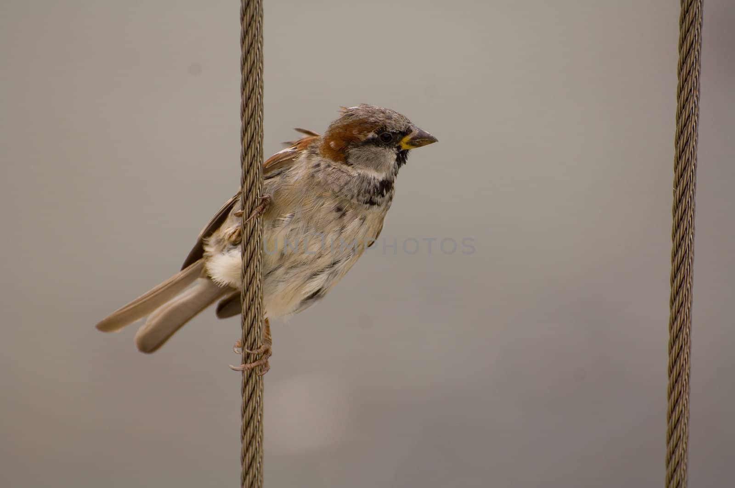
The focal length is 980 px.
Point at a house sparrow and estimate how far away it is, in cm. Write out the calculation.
Pixel: (294, 228)
Edges: (138, 348), (417, 128)
Size in the image = sqrt((417 - 138)^2 + (348 - 128)^2) = 355 px
Actual size: about 13.5 cm
Depth = focal length * actual size / size in the image = 980 * 13.5 / 355 = 37.3 cm
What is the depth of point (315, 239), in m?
0.365
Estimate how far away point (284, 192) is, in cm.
36.6
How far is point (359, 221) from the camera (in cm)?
37.2
